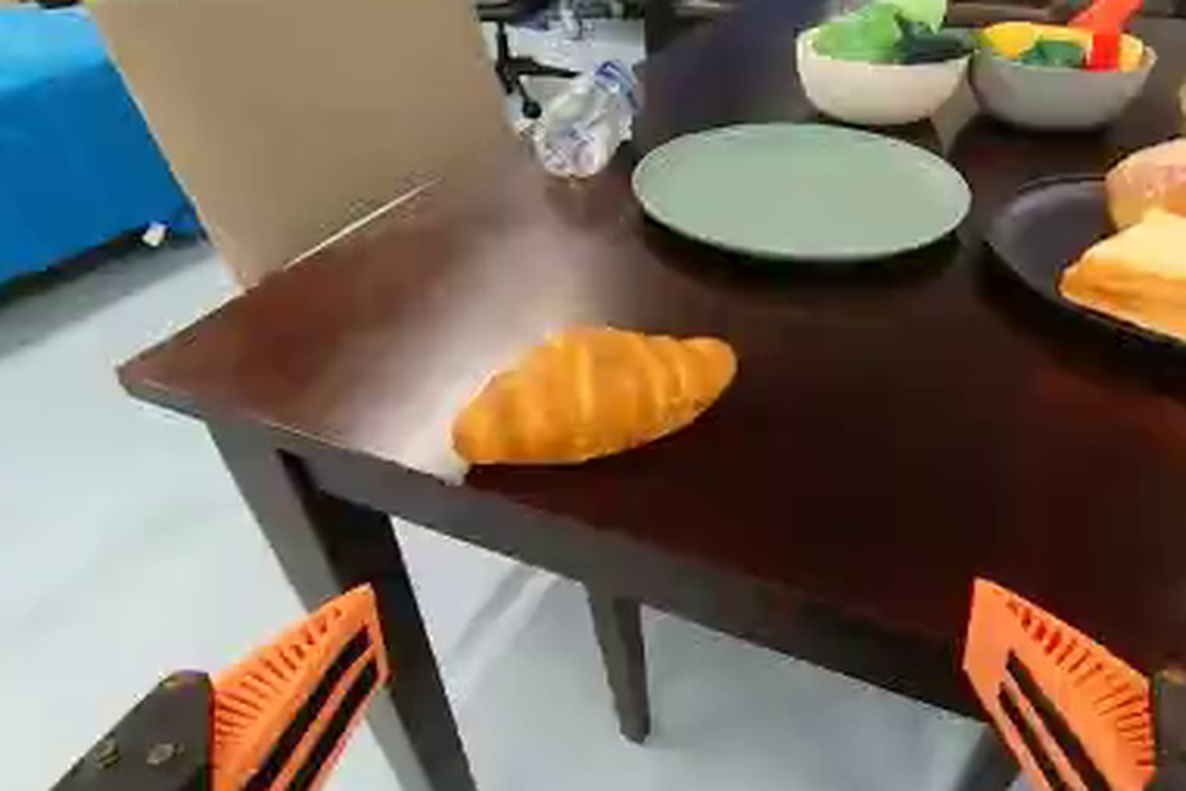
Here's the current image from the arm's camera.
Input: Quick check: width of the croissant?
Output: 62 millimeters
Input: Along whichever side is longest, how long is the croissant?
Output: 119 millimeters
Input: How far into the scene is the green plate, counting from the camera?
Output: 598 millimeters
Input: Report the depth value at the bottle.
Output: 596 millimeters
